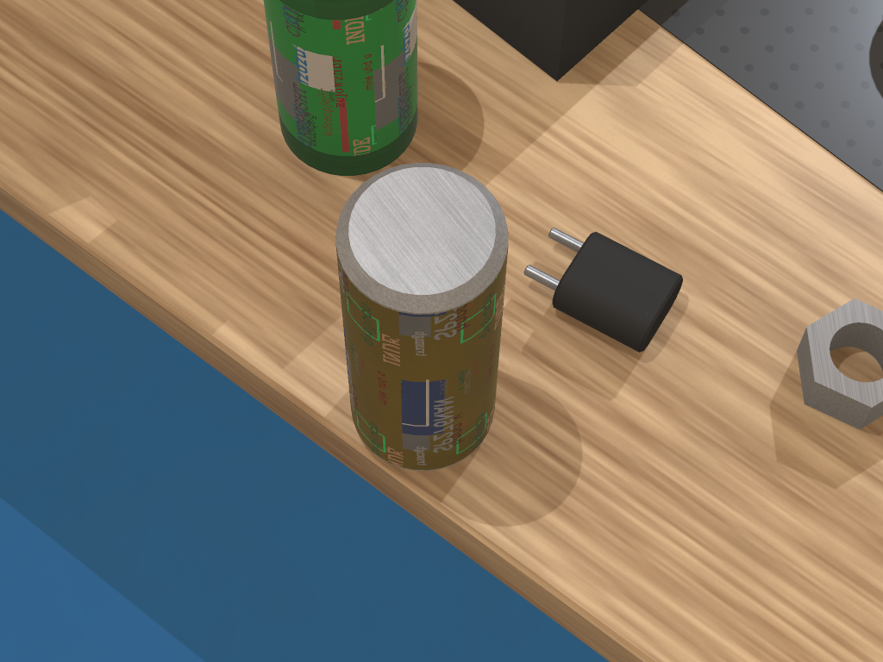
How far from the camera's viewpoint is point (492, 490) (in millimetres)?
657

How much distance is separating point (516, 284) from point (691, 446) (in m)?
0.092

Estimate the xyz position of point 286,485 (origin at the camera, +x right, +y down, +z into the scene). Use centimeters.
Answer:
(-12.0, 12.0, 139.6)

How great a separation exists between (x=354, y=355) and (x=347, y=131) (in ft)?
0.404

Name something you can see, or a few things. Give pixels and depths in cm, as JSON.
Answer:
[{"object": "nut", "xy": [827, 378], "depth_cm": 65.5}]

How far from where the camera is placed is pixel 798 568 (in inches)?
25.38

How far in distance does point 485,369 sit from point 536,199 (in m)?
0.128

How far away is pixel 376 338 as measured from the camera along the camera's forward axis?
56.8cm

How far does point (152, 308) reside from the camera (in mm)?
702

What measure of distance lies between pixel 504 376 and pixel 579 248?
5.8cm

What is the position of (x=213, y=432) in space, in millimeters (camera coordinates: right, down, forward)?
(-179, 79, 1416)

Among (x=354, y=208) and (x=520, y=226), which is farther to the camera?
(x=520, y=226)

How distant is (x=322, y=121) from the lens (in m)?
0.683

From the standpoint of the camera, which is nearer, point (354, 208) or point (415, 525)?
point (354, 208)

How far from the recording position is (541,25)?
71.4 centimetres

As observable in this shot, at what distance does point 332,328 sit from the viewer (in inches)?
27.00

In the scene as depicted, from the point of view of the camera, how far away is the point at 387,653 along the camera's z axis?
133.7 cm

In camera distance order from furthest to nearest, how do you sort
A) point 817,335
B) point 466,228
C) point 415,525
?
1. point 415,525
2. point 817,335
3. point 466,228
